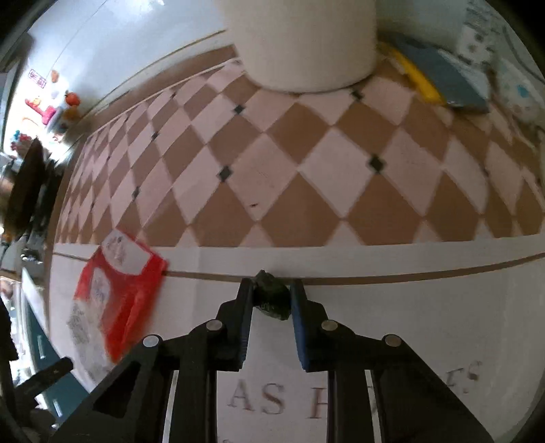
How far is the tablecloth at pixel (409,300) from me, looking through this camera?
9.8 centimetres
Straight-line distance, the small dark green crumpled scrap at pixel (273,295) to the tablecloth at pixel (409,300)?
8.0 centimetres
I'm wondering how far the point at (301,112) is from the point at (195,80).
17.9 centimetres
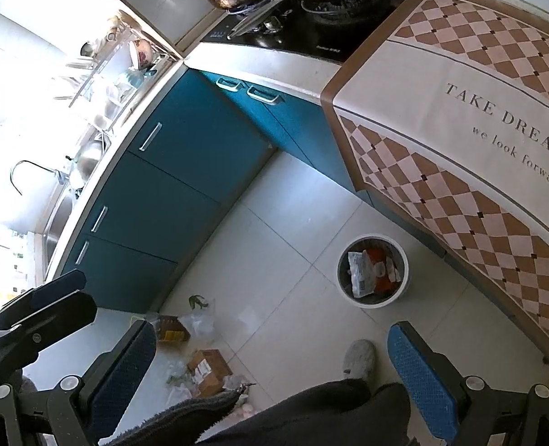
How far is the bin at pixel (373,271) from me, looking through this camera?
90.5 centimetres
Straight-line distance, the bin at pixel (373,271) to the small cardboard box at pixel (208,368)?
90.4 centimetres
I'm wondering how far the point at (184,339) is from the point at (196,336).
13.6 centimetres
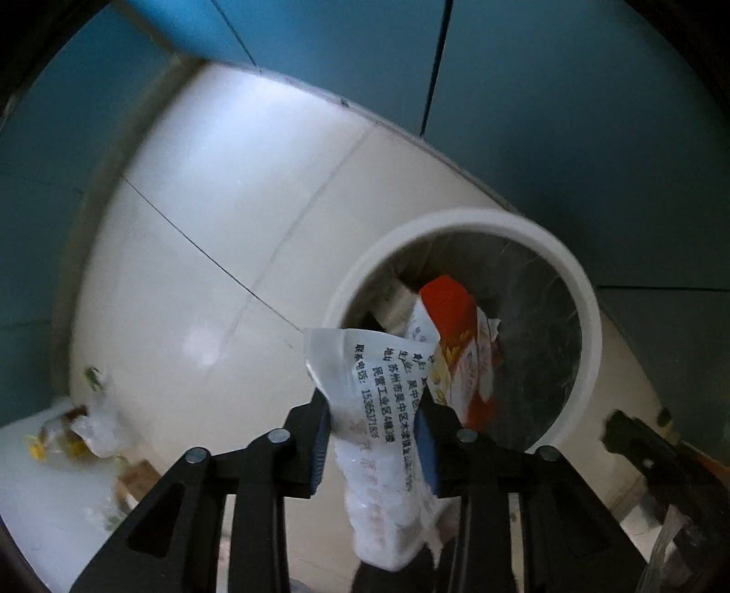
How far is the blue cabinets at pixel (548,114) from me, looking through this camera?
13.1 centimetres
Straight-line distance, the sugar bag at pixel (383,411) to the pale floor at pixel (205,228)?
51.3 centimetres
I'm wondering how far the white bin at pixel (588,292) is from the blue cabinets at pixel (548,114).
13.4 centimetres
